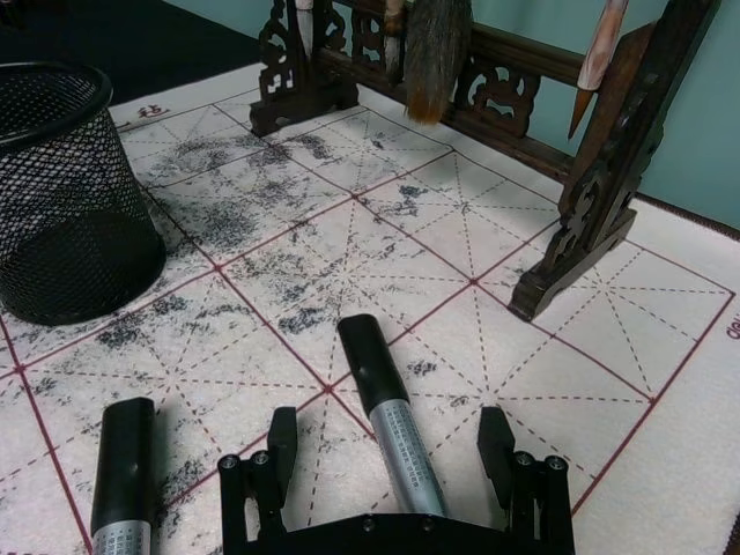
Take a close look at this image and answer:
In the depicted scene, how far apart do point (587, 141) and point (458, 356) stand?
114 millimetres

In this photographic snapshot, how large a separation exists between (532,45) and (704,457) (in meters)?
0.189

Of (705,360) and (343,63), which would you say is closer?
(705,360)

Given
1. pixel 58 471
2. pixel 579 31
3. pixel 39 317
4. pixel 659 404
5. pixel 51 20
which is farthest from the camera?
pixel 51 20

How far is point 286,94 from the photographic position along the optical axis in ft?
1.168

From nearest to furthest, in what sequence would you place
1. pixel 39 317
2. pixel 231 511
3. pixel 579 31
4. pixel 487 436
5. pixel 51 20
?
pixel 231 511 < pixel 487 436 < pixel 39 317 < pixel 579 31 < pixel 51 20

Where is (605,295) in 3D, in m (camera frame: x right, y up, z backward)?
(0.125, -0.009, -0.238)

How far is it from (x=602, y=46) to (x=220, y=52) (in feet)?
1.441

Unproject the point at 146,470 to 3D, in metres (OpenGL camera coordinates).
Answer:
(-0.077, -0.067, -0.158)

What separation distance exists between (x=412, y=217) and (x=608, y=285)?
118 millimetres

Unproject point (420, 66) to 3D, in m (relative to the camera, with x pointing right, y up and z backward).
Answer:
(0.027, 0.107, -0.230)

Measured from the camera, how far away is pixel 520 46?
0.214 meters

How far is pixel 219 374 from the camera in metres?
0.203

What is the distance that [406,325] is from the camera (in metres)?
0.224

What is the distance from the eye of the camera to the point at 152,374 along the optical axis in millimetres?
203

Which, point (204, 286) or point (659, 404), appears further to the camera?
point (204, 286)

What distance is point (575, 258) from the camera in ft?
0.744

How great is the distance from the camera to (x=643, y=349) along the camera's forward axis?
213 millimetres

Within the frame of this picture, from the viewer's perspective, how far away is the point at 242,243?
266 mm

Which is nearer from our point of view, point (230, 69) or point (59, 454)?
point (59, 454)

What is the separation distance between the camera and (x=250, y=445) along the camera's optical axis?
18.0cm

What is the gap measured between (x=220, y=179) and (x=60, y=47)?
355 millimetres

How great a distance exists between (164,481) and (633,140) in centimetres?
23.0
